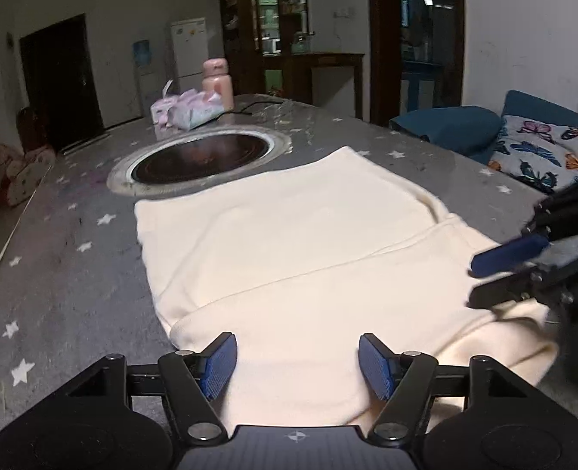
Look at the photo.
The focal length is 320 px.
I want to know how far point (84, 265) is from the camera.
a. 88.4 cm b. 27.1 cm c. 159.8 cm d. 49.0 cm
b.

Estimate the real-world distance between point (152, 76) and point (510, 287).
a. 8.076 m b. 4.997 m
b.

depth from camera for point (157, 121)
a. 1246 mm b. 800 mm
b.

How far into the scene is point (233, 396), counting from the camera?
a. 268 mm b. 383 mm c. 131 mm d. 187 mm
c.

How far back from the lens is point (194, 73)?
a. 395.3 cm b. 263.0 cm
a.

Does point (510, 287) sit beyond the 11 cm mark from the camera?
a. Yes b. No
a.

